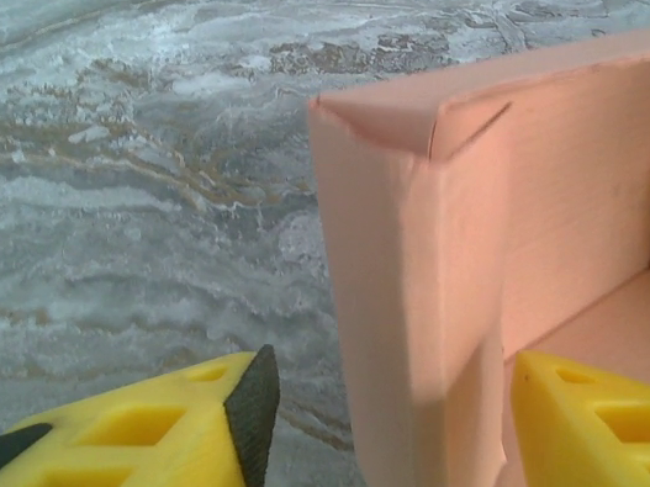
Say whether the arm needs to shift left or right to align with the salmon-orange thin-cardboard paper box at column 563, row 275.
Right
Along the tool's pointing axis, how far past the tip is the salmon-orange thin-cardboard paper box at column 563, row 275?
Around 69 millimetres
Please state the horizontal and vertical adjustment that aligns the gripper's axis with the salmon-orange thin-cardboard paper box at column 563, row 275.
Right by 59 millimetres, down by 23 millimetres
